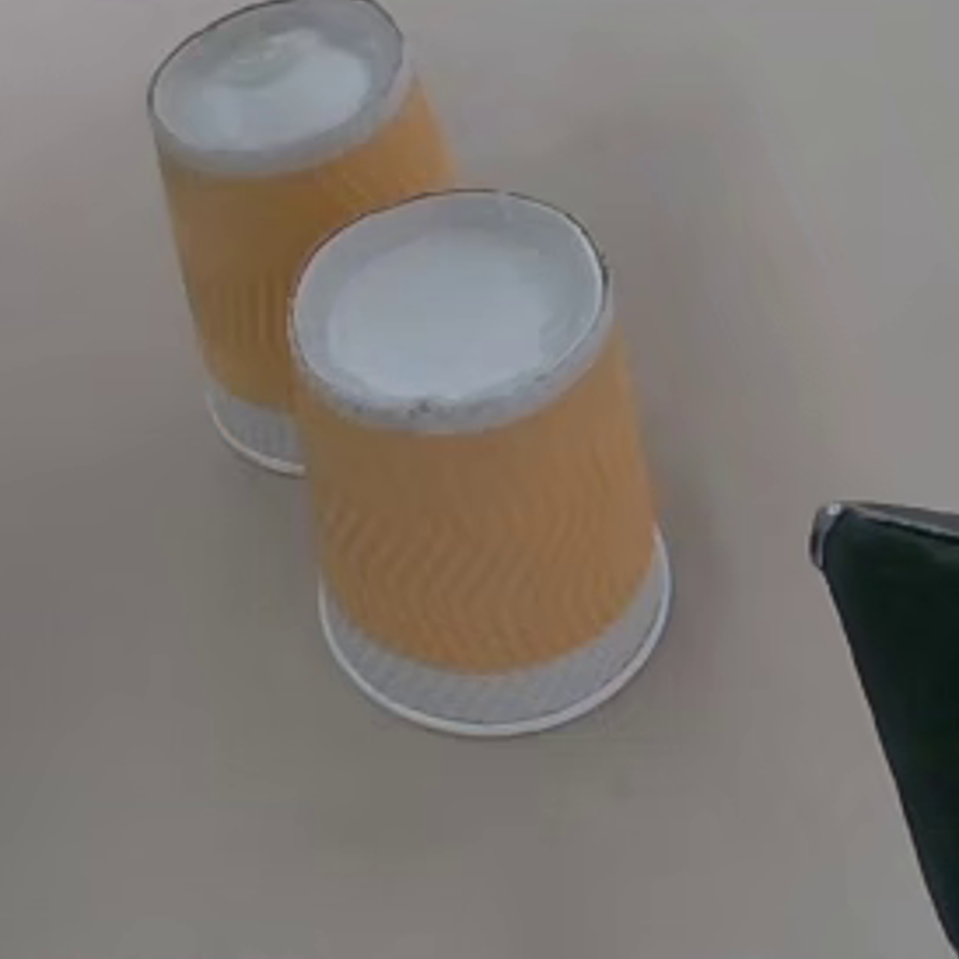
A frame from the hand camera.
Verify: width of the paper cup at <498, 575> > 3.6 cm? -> yes
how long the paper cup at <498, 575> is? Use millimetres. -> 102 mm
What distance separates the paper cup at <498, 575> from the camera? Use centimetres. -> 23.3 cm
